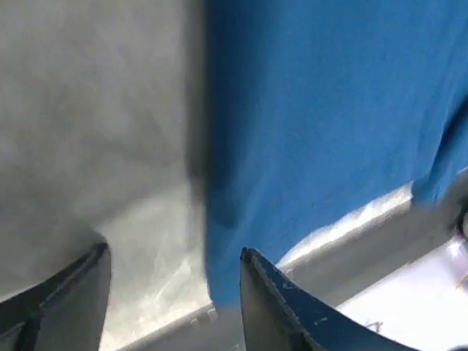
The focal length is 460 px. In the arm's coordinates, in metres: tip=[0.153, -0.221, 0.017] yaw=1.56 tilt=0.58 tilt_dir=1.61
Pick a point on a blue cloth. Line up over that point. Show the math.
Blue cloth: at (389, 51)
Spot straight below the gripper: (152, 230)
Gap right in the image: about 0.088 m
Gap up in the image: about 0.043 m
Image right, in the arm's axes = (cos(yaw), sin(yaw)) = (cos(1.56), sin(1.56)) = (0.011, 1.000)
Image up, in the arm's axes = (-sin(yaw), cos(yaw)) = (-1.000, 0.011)
Move = gap right * image right + gap up * image up = 0.088 * (0.011, 1.000) + 0.043 * (-1.000, 0.011) = (-0.042, 0.088) m
Target = tip + move = (0.153, -0.221) + (-0.042, 0.088) = (0.111, -0.133) m
Length of the move = sqrt((-0.042)^2 + 0.088^2) = 0.098 m
Lined up to begin with (within 0.02 m)? 0.098 >= 0.02, so no
